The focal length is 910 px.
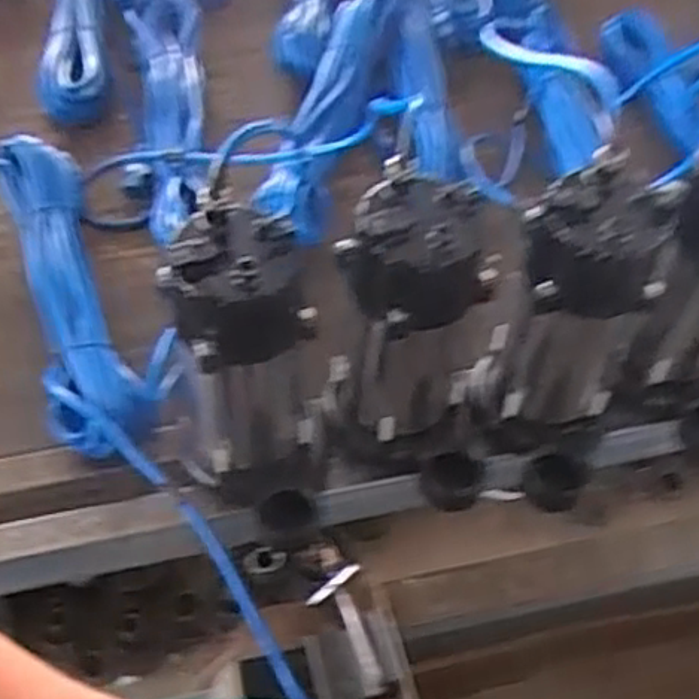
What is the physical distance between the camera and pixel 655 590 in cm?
78.4

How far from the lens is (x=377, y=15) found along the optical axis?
3.470ft

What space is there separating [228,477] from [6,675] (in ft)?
1.00

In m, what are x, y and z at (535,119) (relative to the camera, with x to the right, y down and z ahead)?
(0.191, -0.222, 1.014)

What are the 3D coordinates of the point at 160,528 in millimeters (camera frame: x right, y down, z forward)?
(-153, 147, 719)

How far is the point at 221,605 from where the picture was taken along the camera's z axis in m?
1.41

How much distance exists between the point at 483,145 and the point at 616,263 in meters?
0.39

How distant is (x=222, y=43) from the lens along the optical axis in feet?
3.64

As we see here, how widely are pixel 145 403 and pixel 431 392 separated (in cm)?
24.4

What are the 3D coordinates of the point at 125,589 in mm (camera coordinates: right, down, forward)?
(-356, 384, 1392)

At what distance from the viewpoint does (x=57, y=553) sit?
721 millimetres

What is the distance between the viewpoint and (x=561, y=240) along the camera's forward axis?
65.1 cm

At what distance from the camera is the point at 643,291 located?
654 mm

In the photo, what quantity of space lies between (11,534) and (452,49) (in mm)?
682

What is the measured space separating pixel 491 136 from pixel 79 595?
91.2 centimetres

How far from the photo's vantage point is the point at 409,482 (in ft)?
2.52

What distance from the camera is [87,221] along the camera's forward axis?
93.1 cm
